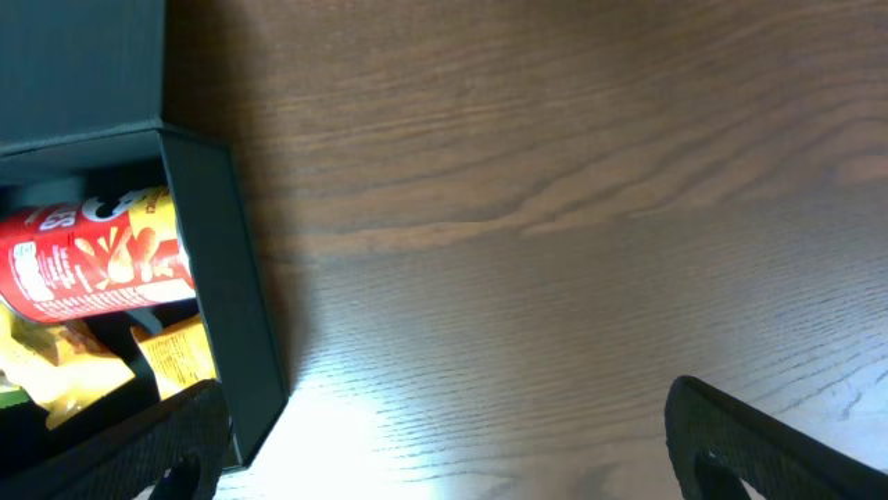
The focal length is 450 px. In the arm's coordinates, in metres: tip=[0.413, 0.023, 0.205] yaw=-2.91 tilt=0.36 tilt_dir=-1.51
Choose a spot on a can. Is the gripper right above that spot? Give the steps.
Can: pixel (97, 257)
Spot straight below the gripper: (421, 276)
Error right in the picture ≈ -0.153 m
Error up in the picture ≈ 0.022 m
Picture right, in the arm's axes = (cos(yaw), sin(yaw)) = (cos(-2.91), sin(-2.91)) = (-0.973, -0.230)
Picture up, in the arm's axes = (-sin(yaw), cos(yaw)) = (0.230, -0.973)
Move = error right × picture right + error up × picture up = -0.153 × (-0.973, -0.230) + 0.022 × (0.230, -0.973) = (0.154, 0.014) m
New position = tip + move = (0.413, 0.023) + (0.154, 0.014) = (0.567, 0.037) m
Distance to move = √(0.154² + 0.014²) = 0.155 m
Lined up (within 0.02 m)? 0.155 ≥ 0.02, so no
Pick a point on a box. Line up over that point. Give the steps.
Box: pixel (90, 143)
Spot straight below the gripper: (421, 276)
Error right in the picture ≈ -0.157 m
Error up in the picture ≈ 0.075 m
Picture right, in the arm's axes = (cos(yaw), sin(yaw)) = (cos(-2.91), sin(-2.91)) = (-0.973, -0.230)
Picture up, in the arm's axes = (-sin(yaw), cos(yaw)) = (0.230, -0.973)
Move = error right × picture right + error up × picture up = -0.157 × (-0.973, -0.230) + 0.075 × (0.230, -0.973) = (0.170, -0.037) m
New position = tip + move = (0.413, 0.023) + (0.170, -0.037) = (0.583, -0.014) m
Distance to move = √(0.170² + (-0.037)²) = 0.174 m
Lined up already (within 0.02 m)? 0.174 ≥ 0.02, so no
